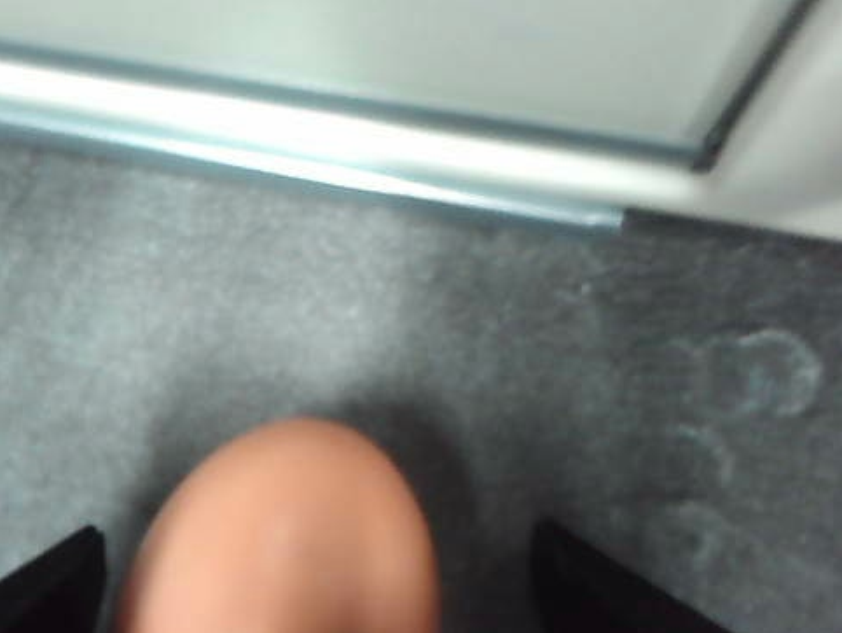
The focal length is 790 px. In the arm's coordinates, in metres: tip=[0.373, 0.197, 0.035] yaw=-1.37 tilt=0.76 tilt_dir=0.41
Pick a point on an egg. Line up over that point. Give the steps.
Egg: pixel (276, 598)
Where the gripper would land: (322, 548)
Gap right in the picture ~ 0.000 m
Gap up in the picture ~ -0.009 m
Picture right, in the arm's axes = (cos(yaw), sin(yaw)) = (cos(-1.37), sin(-1.37)) = (0.199, -0.980)
Picture up, in the arm's axes = (-sin(yaw), cos(yaw)) = (0.980, 0.199)
Move = gap right * picture right + gap up * picture up = 0.000 * (0.199, -0.980) + (-0.009) * (0.980, 0.199) = (-0.009, -0.002) m
Target = tip + move = (0.373, 0.197) + (-0.009, -0.002) = (0.364, 0.195) m
Length of the move = sqrt((-0.009)**2 + (-0.002)**2) = 0.009 m
Lined up to begin with (within 0.02 m)? 0.009 < 0.02, so yes
